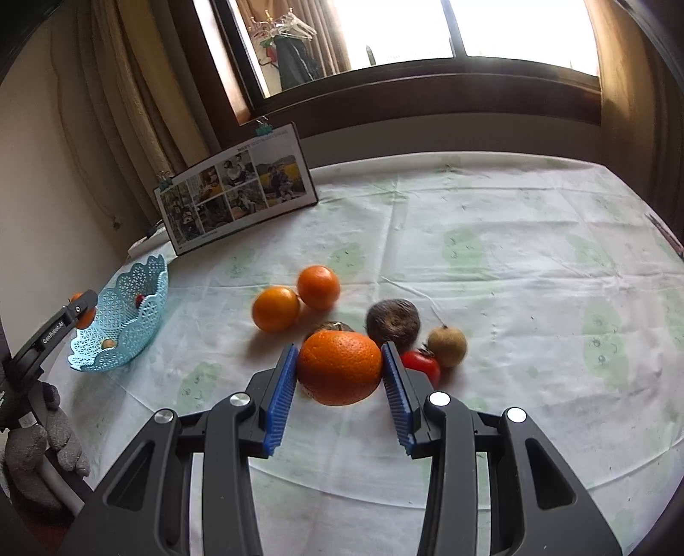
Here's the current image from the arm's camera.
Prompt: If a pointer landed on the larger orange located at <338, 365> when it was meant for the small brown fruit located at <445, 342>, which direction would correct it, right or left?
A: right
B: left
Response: A

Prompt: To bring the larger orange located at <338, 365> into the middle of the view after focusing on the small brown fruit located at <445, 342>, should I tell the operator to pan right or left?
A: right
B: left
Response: B

